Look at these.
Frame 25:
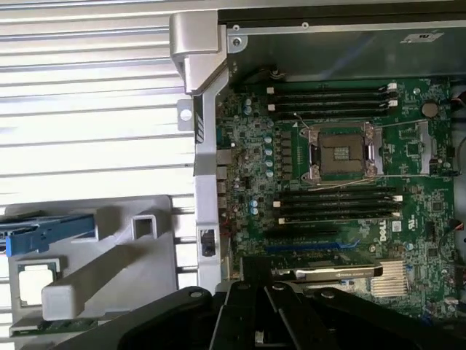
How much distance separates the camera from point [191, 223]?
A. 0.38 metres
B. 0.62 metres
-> A
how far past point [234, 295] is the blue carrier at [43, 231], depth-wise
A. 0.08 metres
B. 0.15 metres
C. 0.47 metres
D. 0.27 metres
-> B
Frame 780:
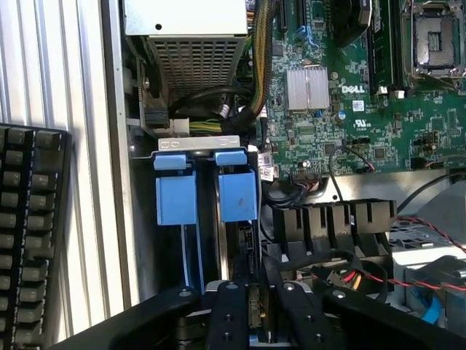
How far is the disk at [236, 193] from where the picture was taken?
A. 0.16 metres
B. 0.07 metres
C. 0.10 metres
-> A
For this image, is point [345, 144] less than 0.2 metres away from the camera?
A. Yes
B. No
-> B
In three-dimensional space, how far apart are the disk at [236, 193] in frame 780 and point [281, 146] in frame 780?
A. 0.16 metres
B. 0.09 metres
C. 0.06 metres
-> A
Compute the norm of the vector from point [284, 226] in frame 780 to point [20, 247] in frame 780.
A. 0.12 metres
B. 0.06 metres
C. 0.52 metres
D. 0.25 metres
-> D
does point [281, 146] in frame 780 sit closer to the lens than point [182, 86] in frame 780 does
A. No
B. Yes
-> A
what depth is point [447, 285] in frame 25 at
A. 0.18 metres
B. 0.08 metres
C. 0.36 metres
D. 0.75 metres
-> C
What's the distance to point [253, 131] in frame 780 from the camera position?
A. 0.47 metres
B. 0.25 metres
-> B
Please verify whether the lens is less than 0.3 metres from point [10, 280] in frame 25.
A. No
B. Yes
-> A
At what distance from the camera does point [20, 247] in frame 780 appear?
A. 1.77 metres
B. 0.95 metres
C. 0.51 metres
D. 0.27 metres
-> D
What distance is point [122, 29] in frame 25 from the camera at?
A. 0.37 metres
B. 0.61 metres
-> A
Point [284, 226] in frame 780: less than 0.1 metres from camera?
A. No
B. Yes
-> A
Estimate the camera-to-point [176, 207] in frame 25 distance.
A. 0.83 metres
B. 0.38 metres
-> B
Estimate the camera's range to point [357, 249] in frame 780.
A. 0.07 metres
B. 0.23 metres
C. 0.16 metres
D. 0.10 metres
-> B
